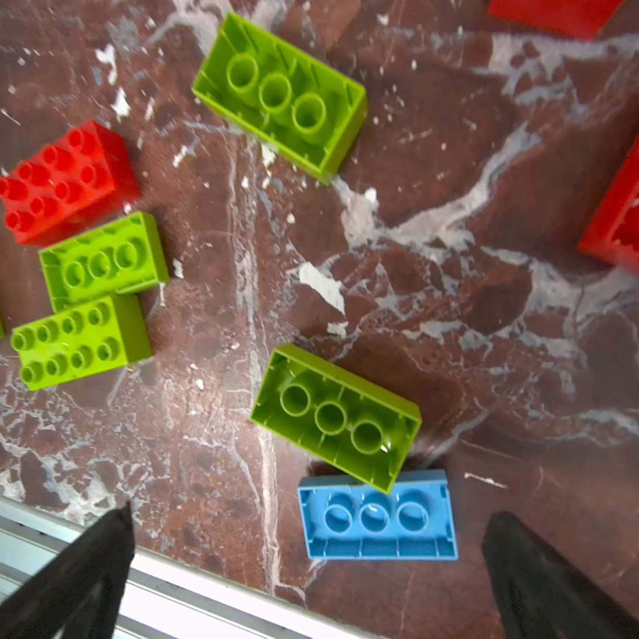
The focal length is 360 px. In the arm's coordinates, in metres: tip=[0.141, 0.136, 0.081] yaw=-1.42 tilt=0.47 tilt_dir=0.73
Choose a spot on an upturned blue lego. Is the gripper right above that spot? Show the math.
Upturned blue lego: at (378, 516)
Going straight down, the gripper lands at: (336, 440)
Offset right in the picture ≈ 0.017 m
Offset up in the picture ≈ -0.036 m
Picture right, in the arm's axes = (cos(yaw), sin(yaw)) = (cos(-1.42), sin(-1.42)) = (0.150, -0.989)
Picture up, in the arm's axes = (-sin(yaw), cos(yaw)) = (0.989, 0.150)
Move = offset right × picture right + offset up × picture up = 0.017 × (0.150, -0.989) + (-0.036) × (0.989, 0.150) = (-0.033, -0.022) m
Goal = tip + move = (0.141, 0.136) + (-0.033, -0.022) = (0.108, 0.114) m
Length of the move = √((-0.033)² + (-0.022)²) = 0.040 m
Lined up (within 0.02 m)? 0.040 ≥ 0.02, so no
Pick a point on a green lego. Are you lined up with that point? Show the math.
Green lego: at (336, 414)
Going straight down, the gripper lands at: (336, 440)
Offset right in the picture ≈ -0.001 m
Offset up in the picture ≈ 0.008 m
Picture right, in the arm's axes = (cos(yaw), sin(yaw)) = (cos(-1.42), sin(-1.42)) = (0.150, -0.989)
Picture up, in the arm's axes = (-sin(yaw), cos(yaw)) = (0.989, 0.150)
Move = offset right × picture right + offset up × picture up = -0.001 × (0.150, -0.989) + 0.008 × (0.989, 0.150) = (0.008, 0.002) m
Goal = tip + move = (0.141, 0.136) + (0.008, 0.002) = (0.149, 0.138) m
Length of the move = √(0.008² + 0.002²) = 0.008 m
Lined up (within 0.02 m)? 0.008 < 0.02, so yes
